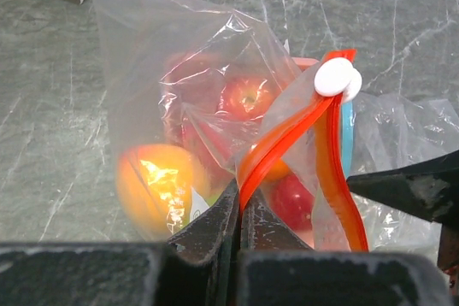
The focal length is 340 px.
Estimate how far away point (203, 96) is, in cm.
50.0
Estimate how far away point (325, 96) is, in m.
0.127
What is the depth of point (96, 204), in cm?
41.3
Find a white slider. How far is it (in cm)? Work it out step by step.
Position in the image: (338, 76)
Endpoints: (333, 96), (344, 58)
Size in the image = √((344 - 333)² + (96 - 58)²) = 40 px
Actual size ≈ 1.4 cm
Distance from the camera = focal length · actual size / size in the image = 340 · 1.4 / 40 = 11.9 cm
